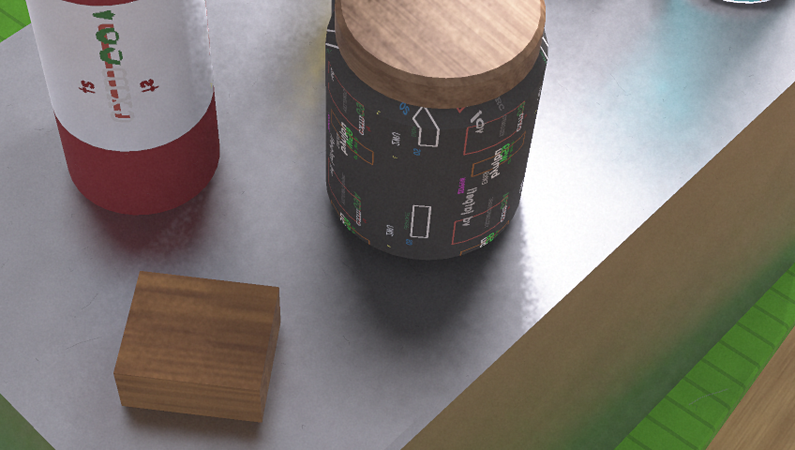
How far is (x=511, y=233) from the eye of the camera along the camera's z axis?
544 millimetres

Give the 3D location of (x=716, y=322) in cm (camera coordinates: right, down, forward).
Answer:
(18.3, 5.6, 80.8)

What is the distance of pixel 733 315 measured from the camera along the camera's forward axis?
83.8cm

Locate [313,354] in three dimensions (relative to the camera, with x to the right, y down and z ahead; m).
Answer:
(-0.030, 0.047, 0.509)

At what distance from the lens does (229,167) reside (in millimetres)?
556

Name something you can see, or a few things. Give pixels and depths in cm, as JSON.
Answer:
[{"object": "jar", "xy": [430, 119], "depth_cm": 46.3}]

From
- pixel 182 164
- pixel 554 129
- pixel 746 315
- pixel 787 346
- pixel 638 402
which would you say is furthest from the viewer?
pixel 787 346

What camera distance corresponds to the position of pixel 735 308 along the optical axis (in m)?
0.829

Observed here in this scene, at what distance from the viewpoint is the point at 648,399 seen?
2.610ft

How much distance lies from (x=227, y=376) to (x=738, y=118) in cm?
24.4

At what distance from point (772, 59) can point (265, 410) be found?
0.880ft

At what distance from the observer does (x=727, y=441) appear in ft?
5.289

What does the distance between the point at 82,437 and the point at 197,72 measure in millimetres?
133

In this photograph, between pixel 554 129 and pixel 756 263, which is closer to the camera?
pixel 554 129

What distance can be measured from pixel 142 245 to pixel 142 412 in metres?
0.071

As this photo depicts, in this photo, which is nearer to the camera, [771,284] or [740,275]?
[740,275]

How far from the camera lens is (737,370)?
84.3cm

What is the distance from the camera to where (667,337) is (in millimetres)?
727
